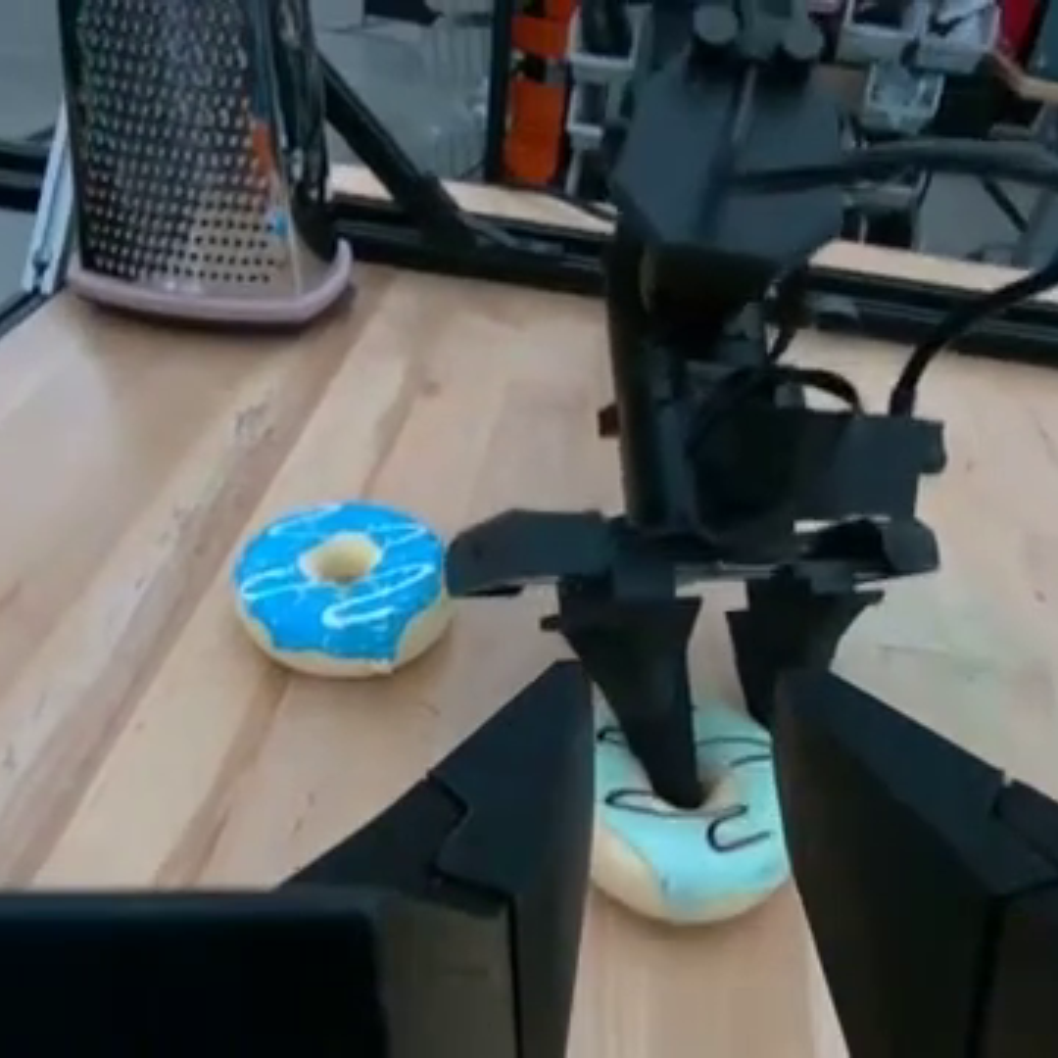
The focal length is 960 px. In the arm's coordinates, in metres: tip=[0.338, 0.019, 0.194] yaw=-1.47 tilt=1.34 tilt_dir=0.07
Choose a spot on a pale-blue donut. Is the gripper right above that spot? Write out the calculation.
Pale-blue donut: pixel (677, 839)
Going straight down, the gripper lands: below the image
Gap right in the image ≈ 0.033 m
Gap up in the image ≈ 0.107 m
Image right, in the arm's axes = (cos(yaw), sin(yaw)) = (cos(-1.47), sin(-1.47)) = (0.101, -0.995)
Image up, in the arm's axes = (-sin(yaw), cos(yaw)) = (0.995, 0.101)
Move = gap right * image right + gap up * image up = 0.033 * (0.101, -0.995) + 0.107 * (0.995, 0.101) = (0.110, -0.022) m
New position = tip + move = (0.338, 0.019) + (0.110, -0.022) = (0.448, -0.003) m
Distance to move = sqrt(0.110^2 + (-0.022)^2) = 0.112 m
Lined up (within 0.02 m)? 0.112 >= 0.02, so no
